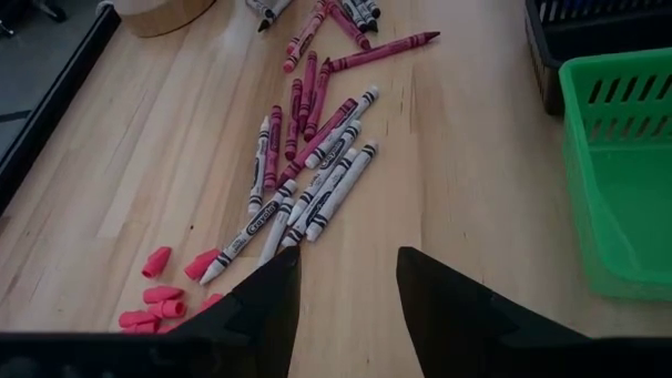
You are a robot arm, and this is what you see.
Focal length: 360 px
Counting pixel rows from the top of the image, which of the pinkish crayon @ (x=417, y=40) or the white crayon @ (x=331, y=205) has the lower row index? the pinkish crayon
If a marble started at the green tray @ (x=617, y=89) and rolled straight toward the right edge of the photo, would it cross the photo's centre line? no
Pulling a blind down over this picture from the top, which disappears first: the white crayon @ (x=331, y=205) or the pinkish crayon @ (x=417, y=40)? the pinkish crayon
